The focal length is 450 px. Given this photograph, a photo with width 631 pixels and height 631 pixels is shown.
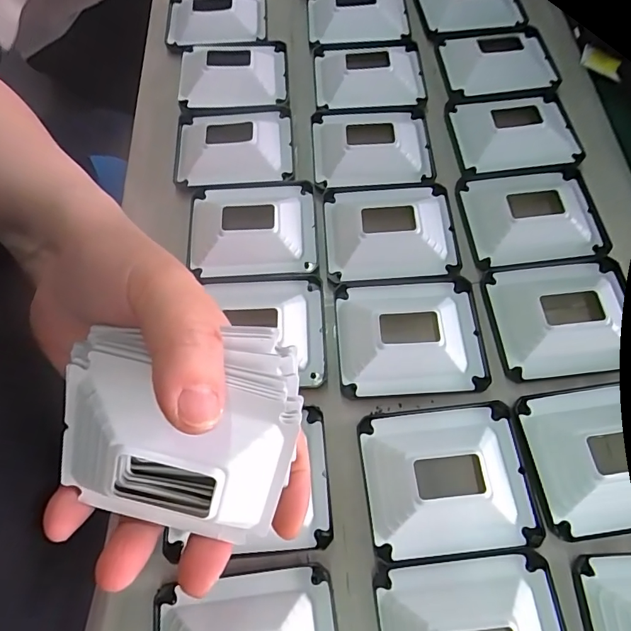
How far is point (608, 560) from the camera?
0.671 feet

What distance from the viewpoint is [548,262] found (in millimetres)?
266

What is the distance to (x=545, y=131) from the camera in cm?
29.5

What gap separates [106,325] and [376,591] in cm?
16.6

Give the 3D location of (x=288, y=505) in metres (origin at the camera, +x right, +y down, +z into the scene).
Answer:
(-0.010, 0.072, 0.170)

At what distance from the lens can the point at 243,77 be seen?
320 mm

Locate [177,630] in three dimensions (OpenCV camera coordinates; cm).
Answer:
(-6.0, 13.7, 19.5)

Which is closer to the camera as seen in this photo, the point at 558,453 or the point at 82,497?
the point at 82,497

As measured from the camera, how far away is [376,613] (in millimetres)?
202

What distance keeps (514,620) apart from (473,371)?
112mm

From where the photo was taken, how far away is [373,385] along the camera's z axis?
0.787 feet

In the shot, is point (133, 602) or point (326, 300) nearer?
point (133, 602)

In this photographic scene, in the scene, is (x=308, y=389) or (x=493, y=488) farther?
(x=308, y=389)

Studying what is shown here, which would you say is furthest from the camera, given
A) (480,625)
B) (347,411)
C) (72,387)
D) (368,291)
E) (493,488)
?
(368,291)

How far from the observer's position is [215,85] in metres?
0.32

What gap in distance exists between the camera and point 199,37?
0.35 m

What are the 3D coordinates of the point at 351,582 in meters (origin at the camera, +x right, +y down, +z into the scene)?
(0.017, 0.123, 0.206)

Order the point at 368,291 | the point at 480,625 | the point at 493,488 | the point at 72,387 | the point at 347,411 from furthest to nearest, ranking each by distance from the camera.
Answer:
the point at 368,291 → the point at 347,411 → the point at 493,488 → the point at 480,625 → the point at 72,387

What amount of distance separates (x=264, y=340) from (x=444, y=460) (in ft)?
0.38

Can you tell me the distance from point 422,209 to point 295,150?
0.327 feet

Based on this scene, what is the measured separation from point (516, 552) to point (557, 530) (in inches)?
0.88

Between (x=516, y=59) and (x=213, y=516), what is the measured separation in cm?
36.3

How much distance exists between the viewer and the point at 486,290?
10.39 inches
